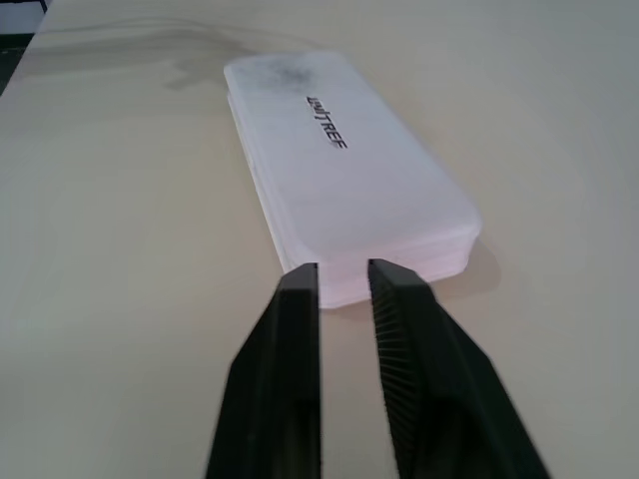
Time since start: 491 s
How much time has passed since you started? 491 s
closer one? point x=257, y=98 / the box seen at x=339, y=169 the box seen at x=339, y=169
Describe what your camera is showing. A white, rounded rectangular case with dark lettering on top lies on a pale surface, just beyond two black gripper fingers.
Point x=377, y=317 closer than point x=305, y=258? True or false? true
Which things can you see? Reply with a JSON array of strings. ["white rectangular case", "pale surface", "black gripper fingers"]
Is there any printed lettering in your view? Yes, there is dark lettering printed on the white case.
